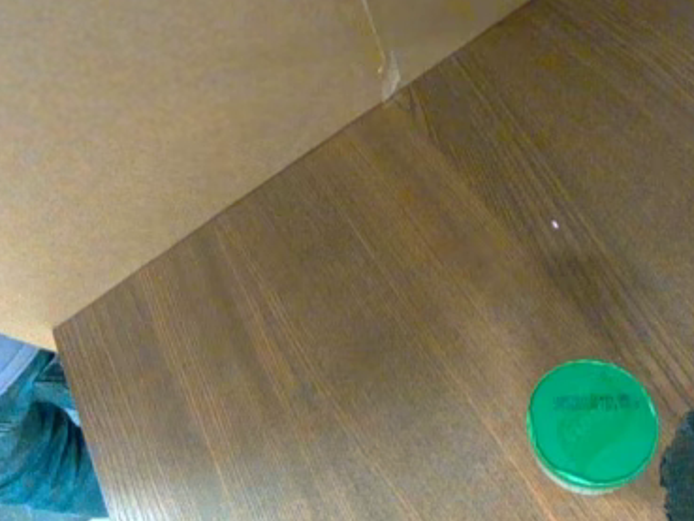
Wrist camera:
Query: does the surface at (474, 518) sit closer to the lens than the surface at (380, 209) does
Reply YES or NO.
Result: YES
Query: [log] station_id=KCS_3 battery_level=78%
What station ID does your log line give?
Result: KCS_3
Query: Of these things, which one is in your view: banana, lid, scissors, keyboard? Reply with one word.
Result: Lid
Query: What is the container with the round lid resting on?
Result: It is resting on a brown wooden surface.
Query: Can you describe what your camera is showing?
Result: A container with a green lid sits on a brown wood-grain table, with a large piece of cardboard at the upper left and part of someone's blue jeans at the lower left edge.
